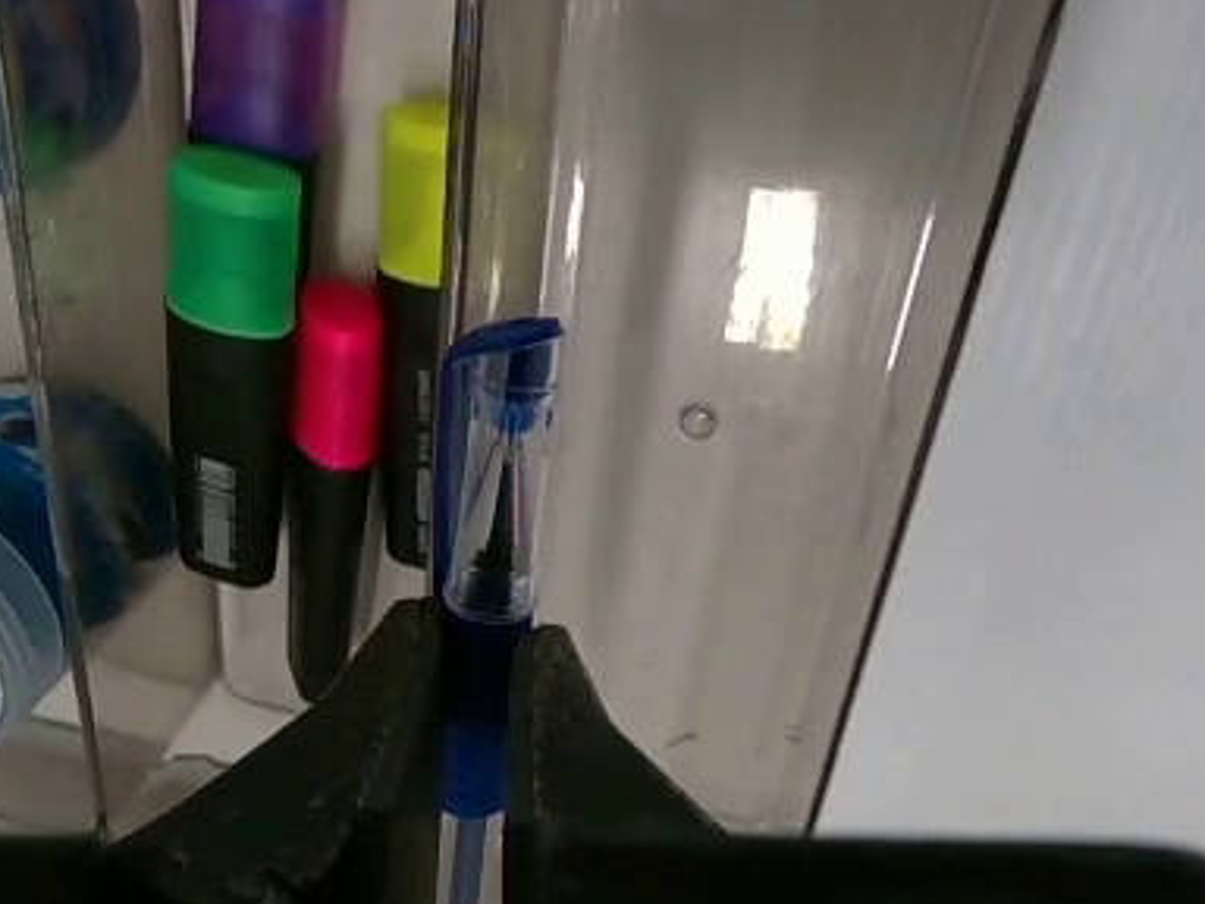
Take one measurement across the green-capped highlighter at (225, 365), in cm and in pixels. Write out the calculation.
True size ≈ 2.5 cm
Endpoints: (167, 363), (290, 368)
Size in the image = √((290 - 167)² + (368 - 363)²) = 123 px
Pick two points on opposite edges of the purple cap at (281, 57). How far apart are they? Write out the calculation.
True size ≈ 2.6 cm
Endpoints: (195, 51), (335, 62)
Size in the image = √((335 - 195)² + (62 - 51)²) = 140 px
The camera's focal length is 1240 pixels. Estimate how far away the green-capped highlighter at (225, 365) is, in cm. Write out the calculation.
Depth = focal length × true size / size in the image = 1240 × 2.5 / 123 = 25.2 cm
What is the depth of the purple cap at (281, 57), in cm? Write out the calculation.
Depth = focal length × true size / size in the image = 1240 × 2.6 / 140 = 23.0 cm
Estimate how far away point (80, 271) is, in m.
0.233
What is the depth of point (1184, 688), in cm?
27.1
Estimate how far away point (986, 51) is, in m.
0.215
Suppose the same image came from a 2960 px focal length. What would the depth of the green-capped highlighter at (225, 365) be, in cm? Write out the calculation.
Depth = focal length × true size / size in the image = 2960 × 2.5 / 123 = 60.2 cm
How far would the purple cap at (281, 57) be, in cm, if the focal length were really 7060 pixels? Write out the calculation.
Depth = focal length × true size / size in the image = 7060 × 2.6 / 140 = 131.1 cm
